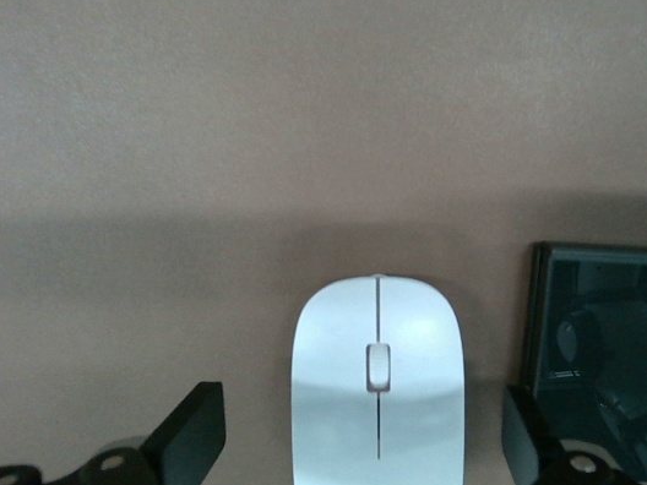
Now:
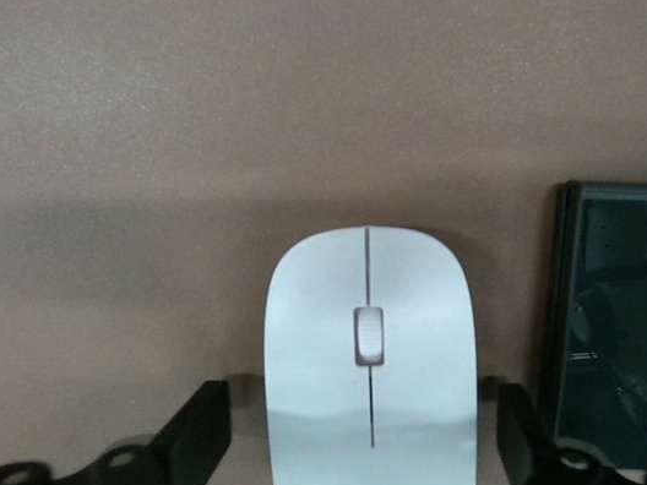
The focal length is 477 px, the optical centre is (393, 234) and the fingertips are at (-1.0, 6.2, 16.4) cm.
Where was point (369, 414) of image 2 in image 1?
[376, 432]
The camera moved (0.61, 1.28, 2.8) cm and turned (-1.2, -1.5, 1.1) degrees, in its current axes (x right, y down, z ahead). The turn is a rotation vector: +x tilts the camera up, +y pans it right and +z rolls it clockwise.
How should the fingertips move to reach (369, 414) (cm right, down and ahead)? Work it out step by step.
Match in image 1: (376, 432)
Lens distortion: small
Without the rotation = (376, 432) rotated by (1.2, 1.5, -1.1) degrees = (392, 420)
Disparity in x = 392 - 369 = 23 px
Pixels from centre = 392 - 393 = -1 px
Depth = (focal length * move right - pixels from centre * move ahead) / disparity = (477 * 0.61 - (-1) * 2.8) / 23 = (290.97 - (-2.8)) / 23 = 293.77 / 23 = 12.8 cm
Right of the camera = (x - centre x) * depth / focal length = (369 - 393) * 12.8 / 477 = -0.6 cm
Down from the camera = (y - centre y) * depth / focal length = (414 - 234) * 12.8 / 477 = 4.8 cm
From the fingertips = (right, down, depth) - fingertips = (-0.6, 4.8, 12.8) - (-1.0, 6.2, 16.4) = (0.4, -1.4, -3.6) cm
Would closing now pinch that exact spot? maybe
